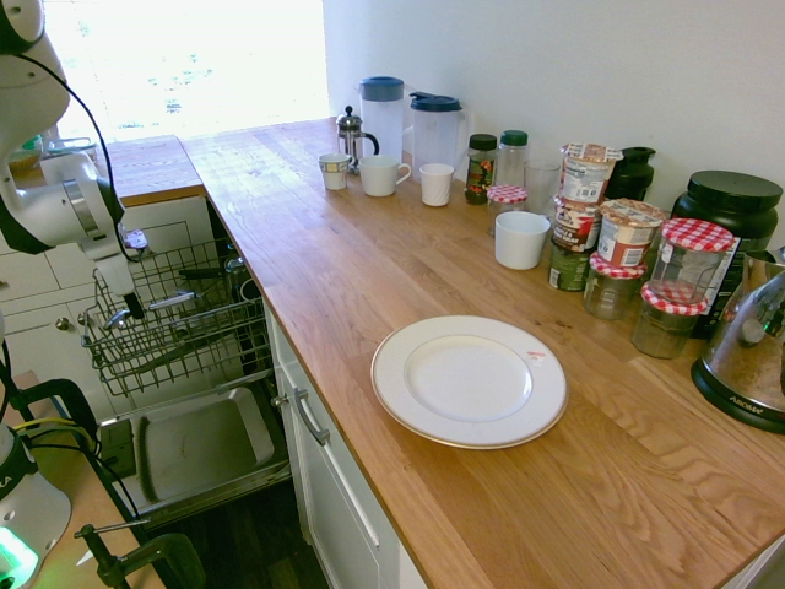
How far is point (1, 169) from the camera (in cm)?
67.3
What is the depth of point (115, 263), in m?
0.89
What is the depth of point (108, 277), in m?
0.88
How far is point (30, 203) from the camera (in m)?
0.76
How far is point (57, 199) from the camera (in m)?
0.78
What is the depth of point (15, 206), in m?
0.72
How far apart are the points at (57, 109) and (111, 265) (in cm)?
31.9
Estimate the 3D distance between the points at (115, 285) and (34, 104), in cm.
36.1
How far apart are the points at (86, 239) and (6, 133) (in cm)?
21.7
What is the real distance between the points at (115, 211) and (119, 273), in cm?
13.0
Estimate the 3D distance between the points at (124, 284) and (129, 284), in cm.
0.8
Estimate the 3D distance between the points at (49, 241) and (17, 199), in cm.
8.0
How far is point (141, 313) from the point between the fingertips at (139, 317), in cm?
1.9
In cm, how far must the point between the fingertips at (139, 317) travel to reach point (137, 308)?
3.1
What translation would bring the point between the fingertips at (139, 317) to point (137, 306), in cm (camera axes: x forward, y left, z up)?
-2.6, -1.1, 2.5
